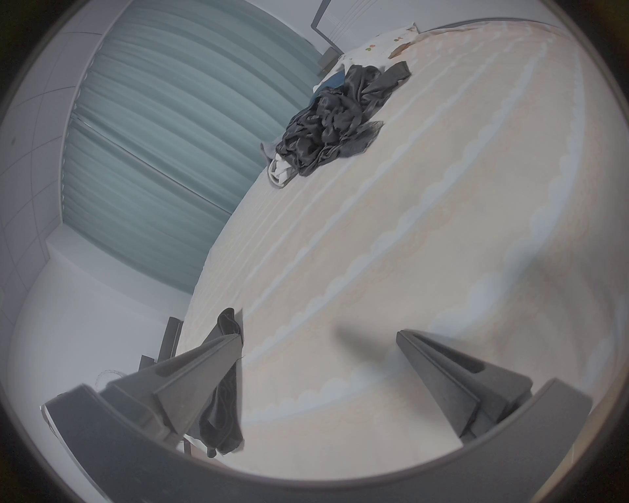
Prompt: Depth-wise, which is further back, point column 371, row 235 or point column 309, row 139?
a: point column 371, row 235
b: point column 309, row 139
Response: b

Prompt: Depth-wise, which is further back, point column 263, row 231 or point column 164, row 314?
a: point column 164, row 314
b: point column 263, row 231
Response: a

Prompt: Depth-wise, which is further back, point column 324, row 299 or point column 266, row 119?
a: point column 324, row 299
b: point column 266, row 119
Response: b

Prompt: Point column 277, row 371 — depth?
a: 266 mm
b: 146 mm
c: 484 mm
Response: b

